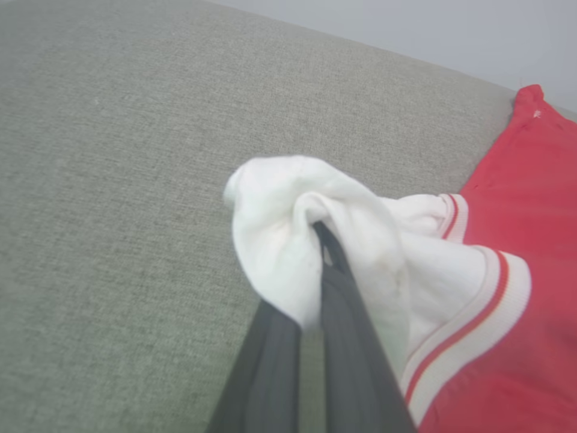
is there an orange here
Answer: No.
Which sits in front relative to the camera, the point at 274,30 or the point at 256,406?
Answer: The point at 256,406.
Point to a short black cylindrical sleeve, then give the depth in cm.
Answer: This image doesn't seem to have a short black cylindrical sleeve in it.
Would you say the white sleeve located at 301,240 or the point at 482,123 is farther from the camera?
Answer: The point at 482,123.
